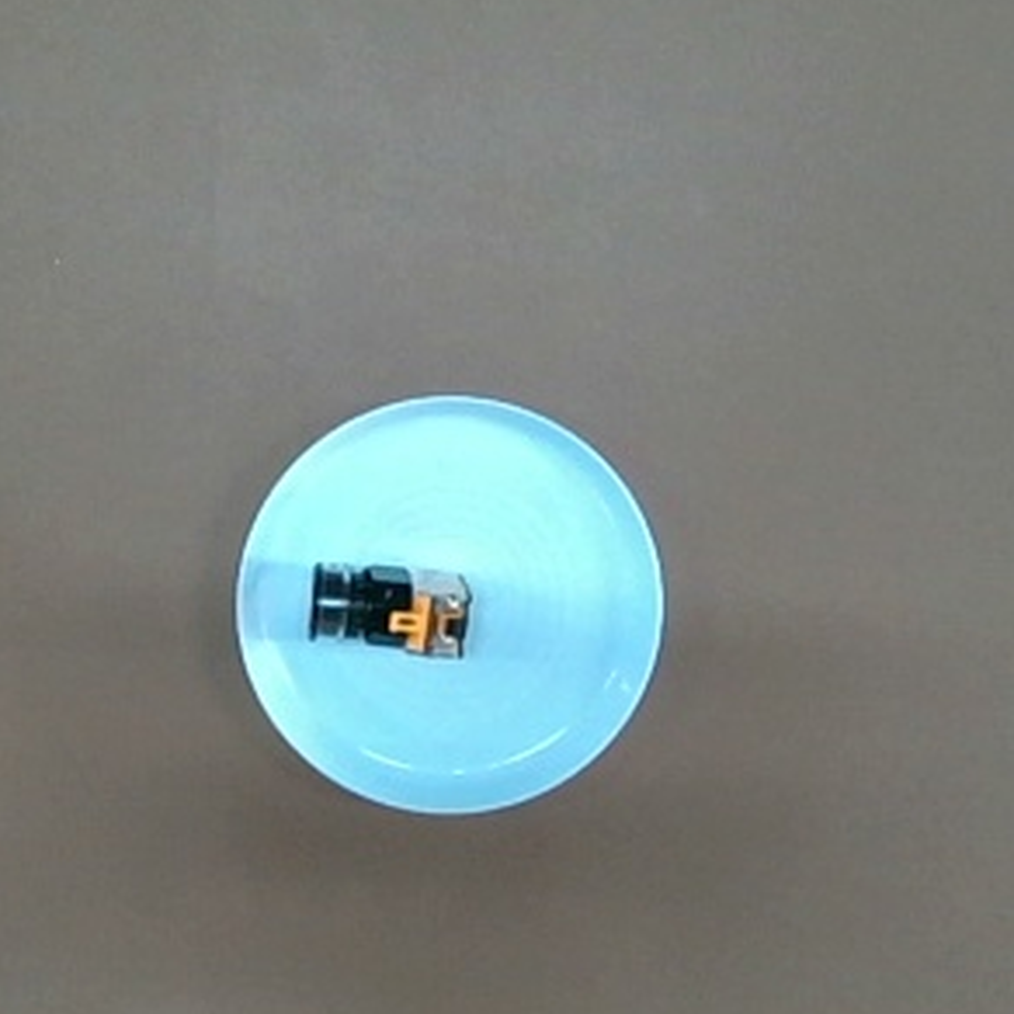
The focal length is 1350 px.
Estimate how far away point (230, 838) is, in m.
0.63
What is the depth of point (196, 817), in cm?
62.5
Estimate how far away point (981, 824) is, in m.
0.61
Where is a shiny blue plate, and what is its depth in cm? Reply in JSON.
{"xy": [474, 487], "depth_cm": 59.5}
